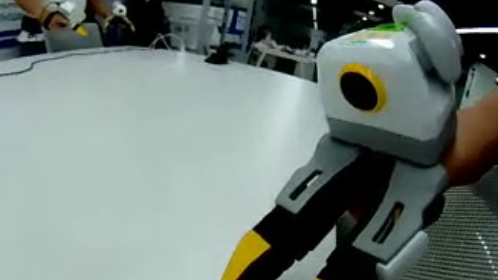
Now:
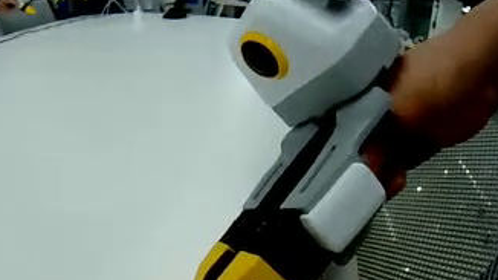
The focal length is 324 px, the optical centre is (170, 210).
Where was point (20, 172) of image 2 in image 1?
[59, 189]
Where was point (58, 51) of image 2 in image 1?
[103, 79]
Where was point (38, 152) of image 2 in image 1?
[77, 174]
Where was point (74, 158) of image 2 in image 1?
[108, 185]
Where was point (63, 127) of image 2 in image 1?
[101, 156]
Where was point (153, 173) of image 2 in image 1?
[175, 210]
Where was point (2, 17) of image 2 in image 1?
[53, 34]
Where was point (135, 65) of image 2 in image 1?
[173, 106]
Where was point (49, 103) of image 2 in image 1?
[91, 130]
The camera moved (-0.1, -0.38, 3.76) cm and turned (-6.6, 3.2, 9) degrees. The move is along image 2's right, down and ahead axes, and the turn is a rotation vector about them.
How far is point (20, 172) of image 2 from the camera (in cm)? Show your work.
Same point in image 1: (59, 189)
Lens distortion: too large to triangulate
Depth by eye ≈ 26.6 cm
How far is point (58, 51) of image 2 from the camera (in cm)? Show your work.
Same point in image 1: (103, 79)
Lens distortion: too large to triangulate
Depth by eye ≈ 69.0 cm
